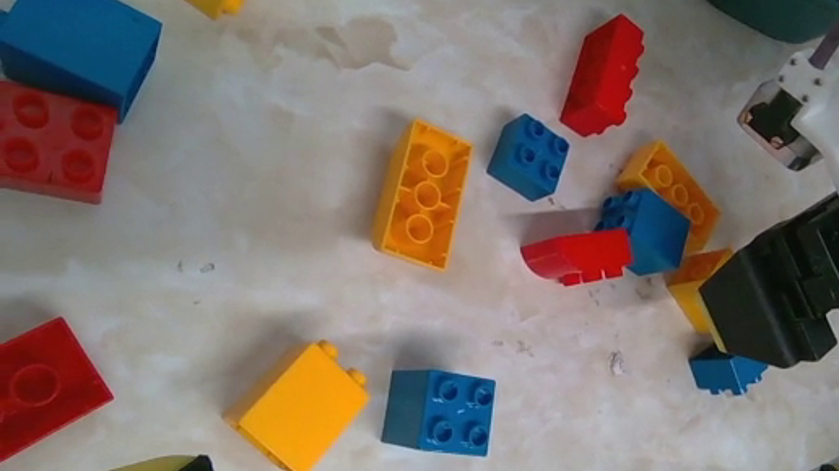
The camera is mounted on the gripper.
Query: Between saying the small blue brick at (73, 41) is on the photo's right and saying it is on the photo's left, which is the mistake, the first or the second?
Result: the first
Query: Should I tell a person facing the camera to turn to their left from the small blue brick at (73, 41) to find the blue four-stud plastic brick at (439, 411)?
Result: yes
